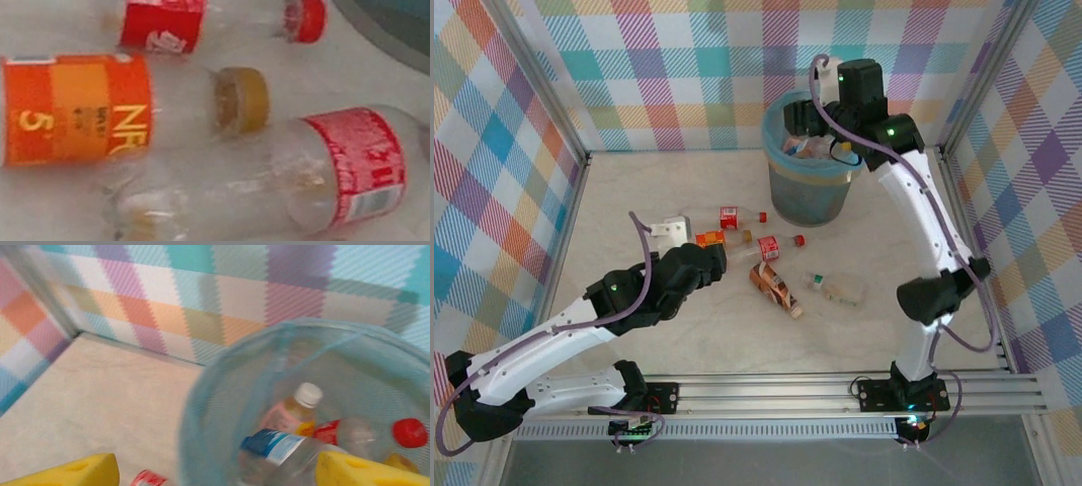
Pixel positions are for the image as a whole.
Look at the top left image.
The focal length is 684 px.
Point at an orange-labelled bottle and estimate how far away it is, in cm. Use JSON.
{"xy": [75, 111], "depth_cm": 33.8}
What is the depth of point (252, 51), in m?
0.45
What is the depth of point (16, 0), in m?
0.39
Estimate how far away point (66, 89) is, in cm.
33.8
